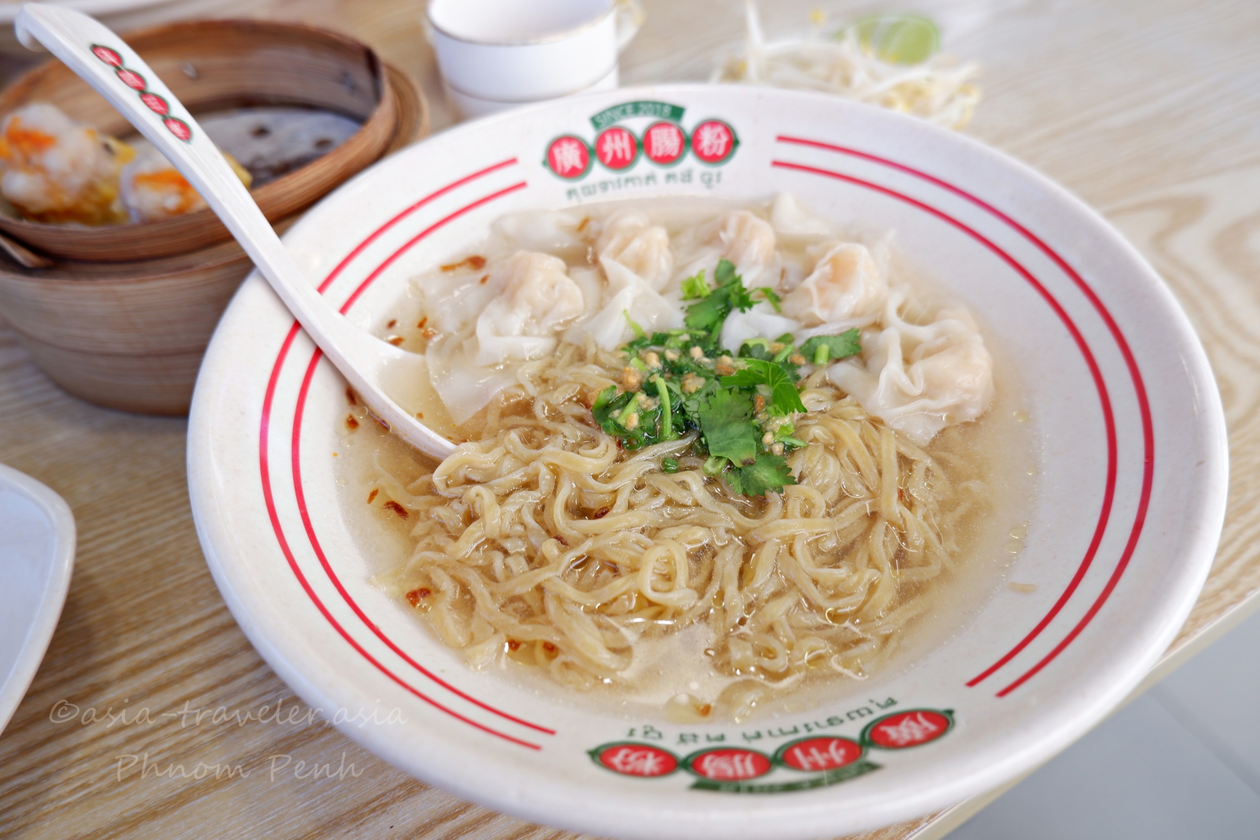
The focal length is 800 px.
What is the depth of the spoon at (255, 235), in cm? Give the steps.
Opposite edges: (29, 3), (453, 450)
Physical span parallel to the image plane ≈ 16.3 cm
Span in pixels = √((453 - 29)² + (450 - 3)²) = 616 px
Distance = focal length · physical span / span in pixels = 800 · 16.3 / 616 = 21.2 cm
